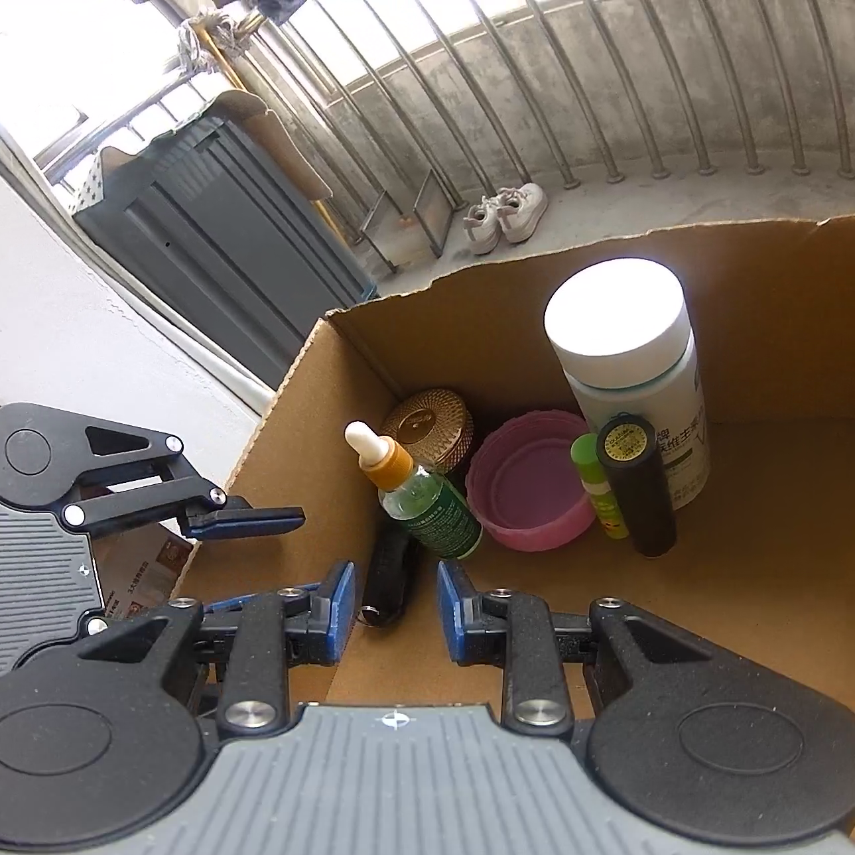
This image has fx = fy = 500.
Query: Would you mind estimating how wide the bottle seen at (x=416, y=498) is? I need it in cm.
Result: 2.8 centimetres
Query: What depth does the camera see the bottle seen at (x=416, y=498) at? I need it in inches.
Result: 8.8 inches
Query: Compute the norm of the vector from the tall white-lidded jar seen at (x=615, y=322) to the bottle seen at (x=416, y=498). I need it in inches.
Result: 4.6 inches
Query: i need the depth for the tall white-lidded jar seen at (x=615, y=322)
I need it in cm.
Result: 14.7 centimetres
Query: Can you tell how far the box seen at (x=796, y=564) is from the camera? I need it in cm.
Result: 15.3 centimetres
